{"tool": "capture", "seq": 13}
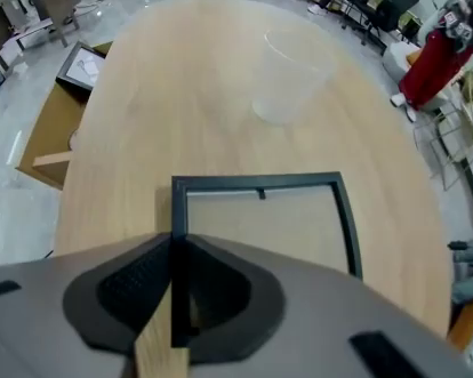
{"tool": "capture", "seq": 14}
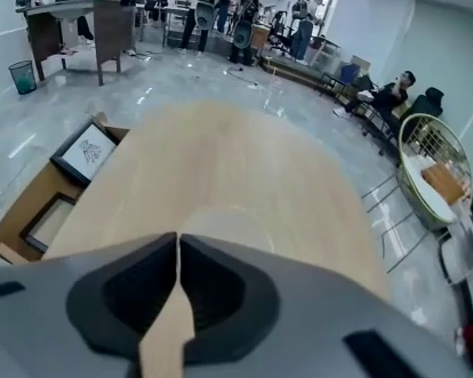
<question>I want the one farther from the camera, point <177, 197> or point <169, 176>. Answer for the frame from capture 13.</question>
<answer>Looks like point <169, 176>.</answer>
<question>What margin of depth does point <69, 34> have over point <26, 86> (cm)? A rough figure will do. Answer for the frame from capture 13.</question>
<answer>by 20 cm</answer>
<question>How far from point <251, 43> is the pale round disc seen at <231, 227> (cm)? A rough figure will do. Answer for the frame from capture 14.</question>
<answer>It's about 319 cm.</answer>
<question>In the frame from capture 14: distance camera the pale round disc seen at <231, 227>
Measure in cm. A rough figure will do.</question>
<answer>Roughly 23 cm.</answer>
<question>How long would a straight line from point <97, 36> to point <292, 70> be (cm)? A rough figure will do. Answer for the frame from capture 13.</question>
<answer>164 cm</answer>
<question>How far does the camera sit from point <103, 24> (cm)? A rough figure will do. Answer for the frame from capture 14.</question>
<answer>Roughly 67 cm from the viewpoint.</answer>
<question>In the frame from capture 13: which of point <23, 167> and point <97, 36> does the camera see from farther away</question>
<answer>Point <97, 36> is further.</answer>
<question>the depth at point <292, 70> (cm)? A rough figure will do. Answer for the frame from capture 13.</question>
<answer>Looks like 11 cm.</answer>
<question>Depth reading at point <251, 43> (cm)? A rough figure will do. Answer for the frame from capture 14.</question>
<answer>231 cm or so.</answer>
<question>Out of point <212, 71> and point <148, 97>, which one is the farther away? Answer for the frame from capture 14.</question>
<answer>Point <212, 71>, I'd say.</answer>
